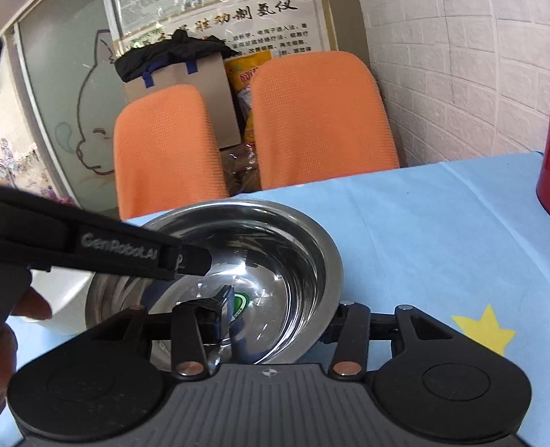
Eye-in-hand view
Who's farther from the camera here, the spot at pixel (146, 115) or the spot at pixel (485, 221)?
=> the spot at pixel (146, 115)
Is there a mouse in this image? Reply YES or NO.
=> NO
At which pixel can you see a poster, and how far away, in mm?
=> (217, 16), 861mm
